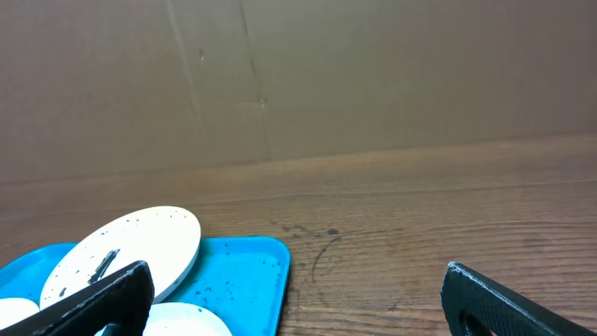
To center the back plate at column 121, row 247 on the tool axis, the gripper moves 244 millimeters left and 204 millimeters down.
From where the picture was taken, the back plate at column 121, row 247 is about 418 millimeters away.
